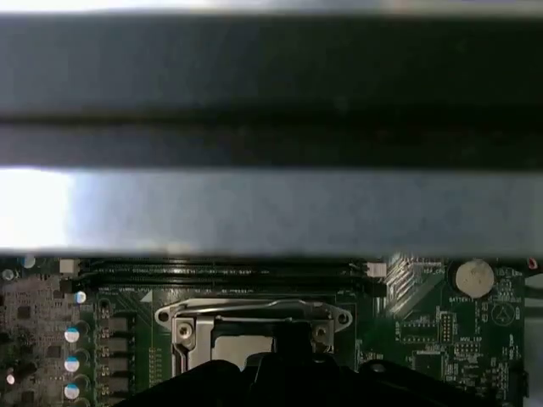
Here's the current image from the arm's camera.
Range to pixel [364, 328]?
Around 17.6 centimeters.
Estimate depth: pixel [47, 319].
That's 17.7 centimeters.
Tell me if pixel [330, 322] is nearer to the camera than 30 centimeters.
yes
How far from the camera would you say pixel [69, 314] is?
That's 17.7 centimeters.
